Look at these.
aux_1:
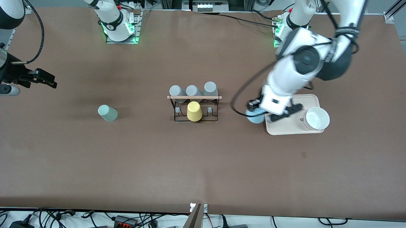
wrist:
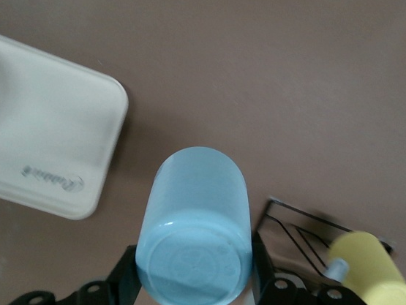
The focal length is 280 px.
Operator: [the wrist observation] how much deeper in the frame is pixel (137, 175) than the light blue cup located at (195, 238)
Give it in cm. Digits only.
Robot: 30.3
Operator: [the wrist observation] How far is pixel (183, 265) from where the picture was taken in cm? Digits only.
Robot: 13.4
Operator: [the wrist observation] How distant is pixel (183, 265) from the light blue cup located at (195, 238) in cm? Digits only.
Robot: 1.5
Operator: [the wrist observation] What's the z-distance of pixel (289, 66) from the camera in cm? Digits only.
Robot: 40.7
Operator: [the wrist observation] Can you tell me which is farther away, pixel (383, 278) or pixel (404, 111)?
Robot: pixel (404, 111)
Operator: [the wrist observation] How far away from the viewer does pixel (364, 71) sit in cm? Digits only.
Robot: 41.0
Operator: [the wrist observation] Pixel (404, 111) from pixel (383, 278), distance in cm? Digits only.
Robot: 25.9
